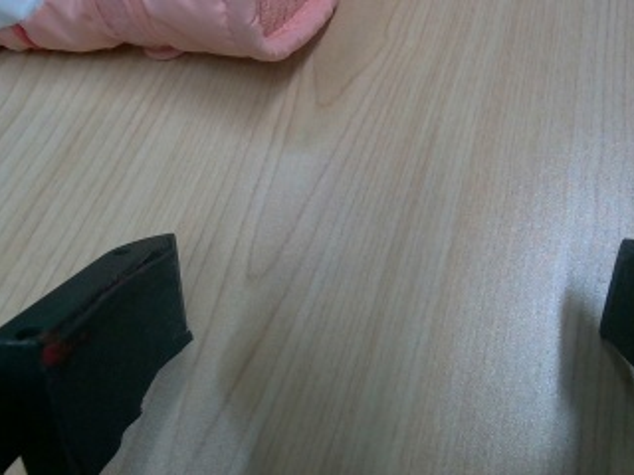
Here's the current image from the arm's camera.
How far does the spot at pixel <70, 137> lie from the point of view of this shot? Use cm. I'd estimate 15.0cm.
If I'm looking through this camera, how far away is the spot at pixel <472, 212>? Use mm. 111mm or so.
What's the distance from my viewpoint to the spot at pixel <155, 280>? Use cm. It's about 8.3cm away.
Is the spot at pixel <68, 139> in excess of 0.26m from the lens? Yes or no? no
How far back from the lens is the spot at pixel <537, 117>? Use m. Estimated at 0.120m.
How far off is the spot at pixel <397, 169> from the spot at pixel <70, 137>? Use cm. Around 11.0cm, point to point.
